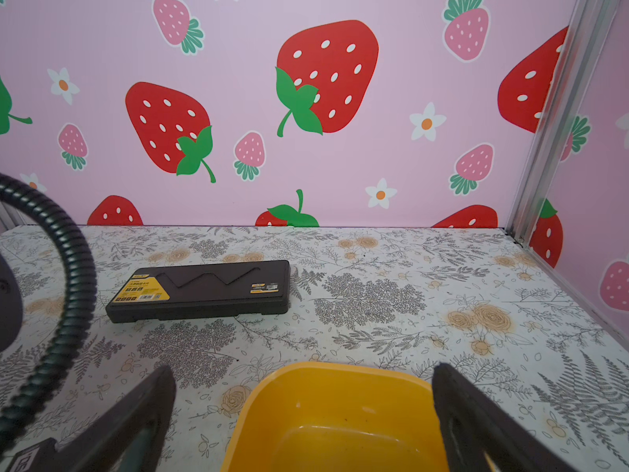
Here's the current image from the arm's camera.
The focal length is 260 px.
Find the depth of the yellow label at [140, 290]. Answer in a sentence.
Its depth is about 37.0 cm.
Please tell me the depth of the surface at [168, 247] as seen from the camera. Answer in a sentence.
It's 52.0 cm away.
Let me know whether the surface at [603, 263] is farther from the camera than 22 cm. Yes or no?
Yes
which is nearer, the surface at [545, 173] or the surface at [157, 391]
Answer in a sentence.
The surface at [157, 391] sits closer.
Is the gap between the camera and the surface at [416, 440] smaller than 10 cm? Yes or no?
No
